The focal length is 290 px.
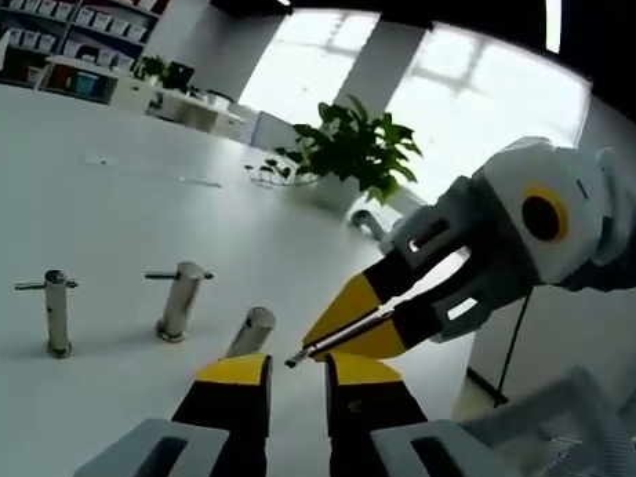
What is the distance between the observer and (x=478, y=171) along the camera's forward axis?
5.55 inches

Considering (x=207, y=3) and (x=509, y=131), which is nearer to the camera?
(x=509, y=131)

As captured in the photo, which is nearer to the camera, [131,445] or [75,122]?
[131,445]

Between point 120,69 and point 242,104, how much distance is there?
6.673 ft

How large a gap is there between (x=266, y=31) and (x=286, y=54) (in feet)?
2.761

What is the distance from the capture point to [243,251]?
1.277 ft

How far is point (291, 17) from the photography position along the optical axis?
3.488m

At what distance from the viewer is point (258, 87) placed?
12.164ft

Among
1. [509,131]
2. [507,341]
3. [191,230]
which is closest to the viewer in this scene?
[191,230]

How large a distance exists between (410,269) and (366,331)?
0.039m

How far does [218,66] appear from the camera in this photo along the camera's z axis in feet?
14.062

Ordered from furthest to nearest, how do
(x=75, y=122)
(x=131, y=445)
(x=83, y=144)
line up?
(x=75, y=122) → (x=83, y=144) → (x=131, y=445)

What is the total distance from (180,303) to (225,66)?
5.183m

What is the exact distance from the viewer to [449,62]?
88.82 inches

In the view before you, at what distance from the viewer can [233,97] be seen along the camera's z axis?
4000 millimetres

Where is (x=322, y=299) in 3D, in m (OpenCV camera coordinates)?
(0.006, 0.082, 0.384)

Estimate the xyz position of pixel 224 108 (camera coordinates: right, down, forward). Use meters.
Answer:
(-1.111, -1.577, 3.148)

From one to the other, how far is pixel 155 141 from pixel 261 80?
12.063 ft

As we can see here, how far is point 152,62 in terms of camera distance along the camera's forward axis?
89.83 inches

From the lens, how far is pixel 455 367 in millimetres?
390

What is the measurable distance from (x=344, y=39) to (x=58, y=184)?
365.4 centimetres

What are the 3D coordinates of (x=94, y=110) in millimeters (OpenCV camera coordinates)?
(-653, -376, 613)

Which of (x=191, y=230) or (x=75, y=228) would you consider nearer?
(x=75, y=228)
